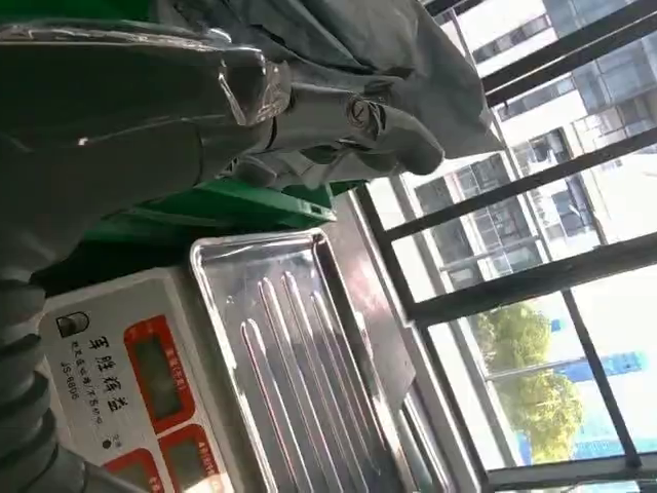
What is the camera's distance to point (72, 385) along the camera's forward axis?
0.246m

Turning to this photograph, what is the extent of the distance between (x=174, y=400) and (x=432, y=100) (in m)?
0.246

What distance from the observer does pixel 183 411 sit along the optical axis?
27.1cm

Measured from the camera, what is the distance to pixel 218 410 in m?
0.282

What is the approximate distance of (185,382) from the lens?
0.909 feet

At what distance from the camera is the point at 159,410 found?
265 millimetres

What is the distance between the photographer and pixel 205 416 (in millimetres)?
277

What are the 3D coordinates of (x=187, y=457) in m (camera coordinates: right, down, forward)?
(-0.087, 0.130, 0.266)

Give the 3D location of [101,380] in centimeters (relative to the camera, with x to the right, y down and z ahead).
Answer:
(-13.4, 7.9, 25.4)

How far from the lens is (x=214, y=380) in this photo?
0.938ft

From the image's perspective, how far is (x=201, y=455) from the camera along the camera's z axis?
270 mm

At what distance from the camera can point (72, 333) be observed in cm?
25.3

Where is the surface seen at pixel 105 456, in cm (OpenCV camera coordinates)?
(-12.7, 12.0, 24.5)

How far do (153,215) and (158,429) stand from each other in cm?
14.4
